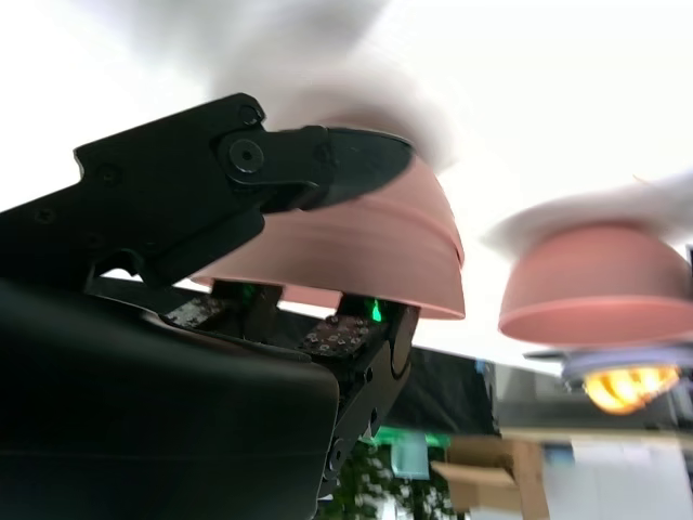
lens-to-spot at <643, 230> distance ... 10.5in.
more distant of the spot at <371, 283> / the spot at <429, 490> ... The spot at <429, 490>.
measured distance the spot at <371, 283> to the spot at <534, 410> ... 70.1in.
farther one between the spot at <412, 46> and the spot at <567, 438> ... The spot at <567, 438>.
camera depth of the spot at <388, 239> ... 4.9in.
